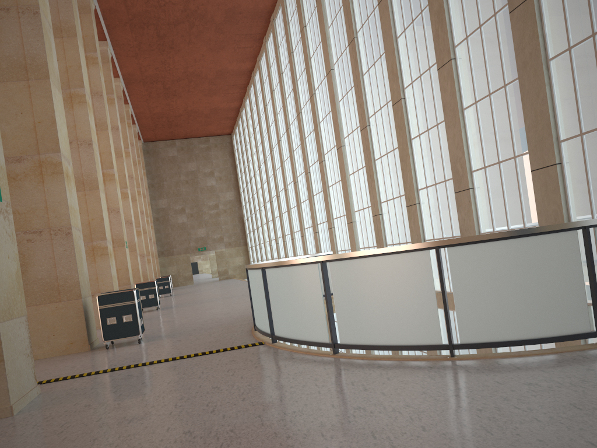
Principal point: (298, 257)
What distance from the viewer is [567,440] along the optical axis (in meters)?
4.32

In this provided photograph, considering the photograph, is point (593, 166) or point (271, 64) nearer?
point (593, 166)

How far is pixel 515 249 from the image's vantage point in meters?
7.30

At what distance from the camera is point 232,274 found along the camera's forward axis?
62.5m

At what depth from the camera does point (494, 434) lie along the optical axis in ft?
15.3

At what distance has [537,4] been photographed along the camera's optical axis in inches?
416

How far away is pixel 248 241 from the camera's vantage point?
62.1 meters

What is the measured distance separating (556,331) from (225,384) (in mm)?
4920

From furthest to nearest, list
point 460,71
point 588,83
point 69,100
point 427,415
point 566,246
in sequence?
point 69,100
point 460,71
point 588,83
point 566,246
point 427,415

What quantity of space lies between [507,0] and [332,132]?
13.9m

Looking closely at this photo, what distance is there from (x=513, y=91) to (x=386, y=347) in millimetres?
7214

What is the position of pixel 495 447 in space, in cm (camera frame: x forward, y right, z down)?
(440, 168, 161)

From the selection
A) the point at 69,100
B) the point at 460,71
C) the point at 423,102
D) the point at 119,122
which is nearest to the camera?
the point at 460,71

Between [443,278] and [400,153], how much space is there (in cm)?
1080

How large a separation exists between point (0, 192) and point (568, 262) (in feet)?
30.1

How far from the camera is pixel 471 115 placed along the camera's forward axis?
13.5 meters

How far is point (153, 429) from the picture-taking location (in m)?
6.28

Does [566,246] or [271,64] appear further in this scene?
[271,64]

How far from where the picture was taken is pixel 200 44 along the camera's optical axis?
118ft

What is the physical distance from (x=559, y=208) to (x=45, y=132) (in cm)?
1320

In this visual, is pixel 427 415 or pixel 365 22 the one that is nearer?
pixel 427 415

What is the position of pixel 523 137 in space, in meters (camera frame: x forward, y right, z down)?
(11.67, 5.10, -2.71)

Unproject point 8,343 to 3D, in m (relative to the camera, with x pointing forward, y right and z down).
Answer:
(8.28, -4.66, 1.37)
